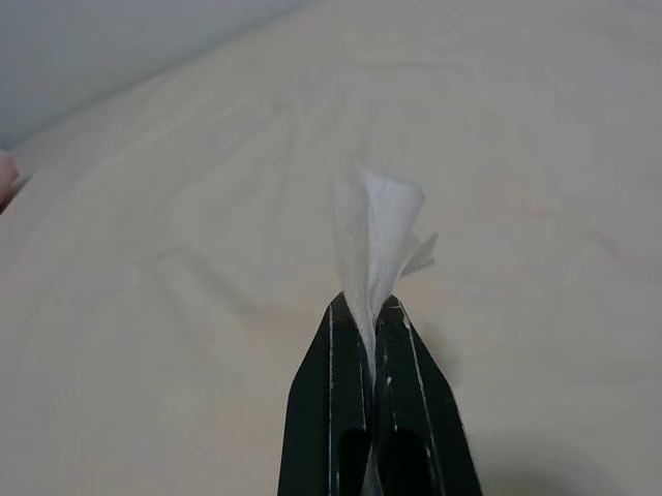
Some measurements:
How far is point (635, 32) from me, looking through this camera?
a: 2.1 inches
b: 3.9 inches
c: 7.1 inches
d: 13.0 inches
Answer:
d
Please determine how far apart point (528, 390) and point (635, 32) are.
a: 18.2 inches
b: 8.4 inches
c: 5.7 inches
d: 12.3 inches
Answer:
d
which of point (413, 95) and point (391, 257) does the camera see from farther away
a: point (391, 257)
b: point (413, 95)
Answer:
b
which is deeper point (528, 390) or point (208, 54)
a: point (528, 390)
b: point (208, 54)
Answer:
b
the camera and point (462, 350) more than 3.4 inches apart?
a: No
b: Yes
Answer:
b
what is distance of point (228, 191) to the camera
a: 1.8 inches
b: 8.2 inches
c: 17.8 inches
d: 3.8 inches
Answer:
c
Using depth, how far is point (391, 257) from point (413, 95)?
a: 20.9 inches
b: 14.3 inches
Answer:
b
